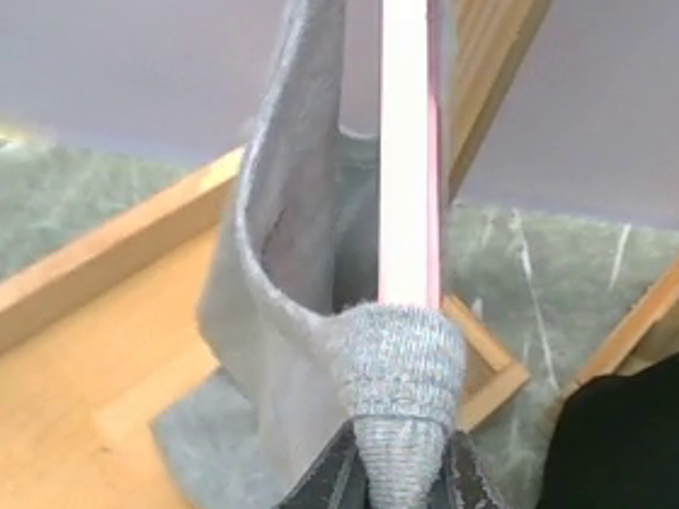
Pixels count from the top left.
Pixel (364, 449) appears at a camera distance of 121 mm.
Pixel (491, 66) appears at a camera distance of 419 mm.
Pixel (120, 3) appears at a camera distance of 587 mm.
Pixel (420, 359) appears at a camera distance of 123 mm.
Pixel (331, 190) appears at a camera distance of 232 mm.
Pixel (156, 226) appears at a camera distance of 604 mm.
